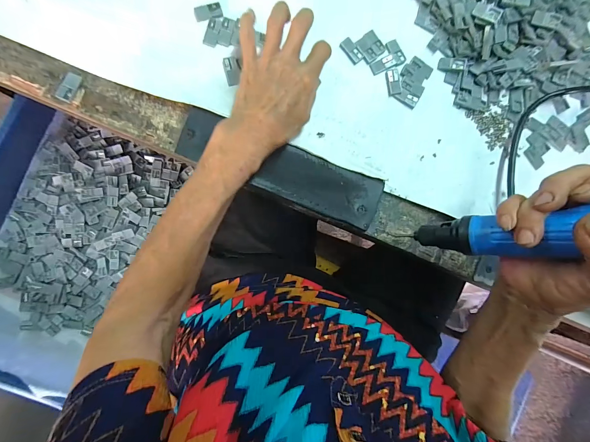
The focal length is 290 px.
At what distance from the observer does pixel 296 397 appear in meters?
0.211

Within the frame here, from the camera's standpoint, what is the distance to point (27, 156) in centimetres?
41.3

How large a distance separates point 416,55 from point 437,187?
15.6 cm

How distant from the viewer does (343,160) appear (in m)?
0.309

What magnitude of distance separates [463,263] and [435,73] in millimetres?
225

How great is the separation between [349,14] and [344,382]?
385 millimetres

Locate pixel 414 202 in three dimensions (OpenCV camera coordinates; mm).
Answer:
(132, -20, 316)

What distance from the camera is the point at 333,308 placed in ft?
1.065

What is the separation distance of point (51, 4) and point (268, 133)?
10.03 inches

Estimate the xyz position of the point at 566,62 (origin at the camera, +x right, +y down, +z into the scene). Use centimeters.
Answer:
(32.8, -19.2, 34.4)

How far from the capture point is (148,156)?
1.450 feet

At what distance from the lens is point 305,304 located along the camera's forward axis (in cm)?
32.2

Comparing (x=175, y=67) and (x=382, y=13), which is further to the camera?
(x=382, y=13)

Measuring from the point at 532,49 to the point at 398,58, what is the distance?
0.154 metres

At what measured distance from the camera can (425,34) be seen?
1.092 feet

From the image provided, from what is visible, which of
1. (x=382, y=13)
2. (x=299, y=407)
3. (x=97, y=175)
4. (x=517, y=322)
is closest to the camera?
(x=299, y=407)

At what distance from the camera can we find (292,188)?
29.4cm

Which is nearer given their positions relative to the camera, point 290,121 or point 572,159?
point 290,121

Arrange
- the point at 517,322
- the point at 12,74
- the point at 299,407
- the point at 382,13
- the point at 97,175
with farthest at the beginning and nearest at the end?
the point at 97,175 > the point at 382,13 > the point at 12,74 > the point at 517,322 > the point at 299,407

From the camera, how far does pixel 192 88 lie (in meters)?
0.295

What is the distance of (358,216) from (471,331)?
157mm

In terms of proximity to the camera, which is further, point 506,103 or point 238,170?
point 506,103

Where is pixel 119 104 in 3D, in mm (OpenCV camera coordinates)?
(-175, -116, 285)
